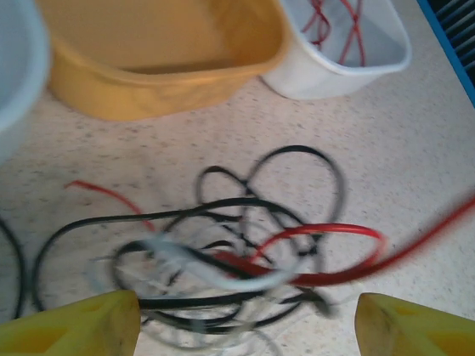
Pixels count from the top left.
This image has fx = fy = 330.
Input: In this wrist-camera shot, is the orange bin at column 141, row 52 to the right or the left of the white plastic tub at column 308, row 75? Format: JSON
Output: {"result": "left"}
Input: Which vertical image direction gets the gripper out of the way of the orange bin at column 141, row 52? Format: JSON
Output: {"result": "down"}
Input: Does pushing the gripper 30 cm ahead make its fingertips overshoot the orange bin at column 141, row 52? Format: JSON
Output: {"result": true}
